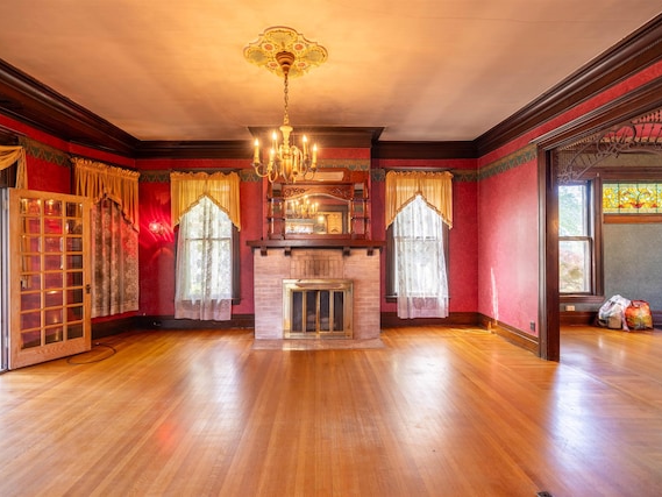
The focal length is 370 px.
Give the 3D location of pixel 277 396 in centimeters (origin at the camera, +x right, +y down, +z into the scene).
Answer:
(-48, 132, 325)

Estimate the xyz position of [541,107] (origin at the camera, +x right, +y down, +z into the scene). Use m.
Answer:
(2.48, -1.66, 4.38)

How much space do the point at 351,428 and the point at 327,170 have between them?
3753 millimetres

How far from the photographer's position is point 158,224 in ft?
19.8

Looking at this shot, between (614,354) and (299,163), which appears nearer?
(299,163)

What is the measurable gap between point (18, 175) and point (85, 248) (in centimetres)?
107

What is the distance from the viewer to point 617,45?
313cm

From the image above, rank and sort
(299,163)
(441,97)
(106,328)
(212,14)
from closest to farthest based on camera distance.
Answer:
(212,14)
(299,163)
(441,97)
(106,328)

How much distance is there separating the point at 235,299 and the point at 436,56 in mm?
4476

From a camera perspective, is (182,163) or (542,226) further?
(182,163)

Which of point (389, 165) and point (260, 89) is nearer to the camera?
point (260, 89)

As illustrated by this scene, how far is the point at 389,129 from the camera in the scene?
5.39m

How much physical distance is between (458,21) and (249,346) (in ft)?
13.9

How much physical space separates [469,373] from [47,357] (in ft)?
15.7

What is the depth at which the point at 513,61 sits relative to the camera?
341 centimetres

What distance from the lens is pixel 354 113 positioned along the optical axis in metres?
4.70

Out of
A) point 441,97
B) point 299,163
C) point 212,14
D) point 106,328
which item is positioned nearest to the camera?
point 212,14

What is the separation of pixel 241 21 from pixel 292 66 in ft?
2.46

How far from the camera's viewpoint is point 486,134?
5.69 m

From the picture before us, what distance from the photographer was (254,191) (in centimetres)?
603

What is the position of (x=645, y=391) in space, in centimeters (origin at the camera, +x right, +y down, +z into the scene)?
(285, 130, 339)

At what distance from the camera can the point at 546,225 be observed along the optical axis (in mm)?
4431

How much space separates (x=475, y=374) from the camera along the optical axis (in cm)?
386
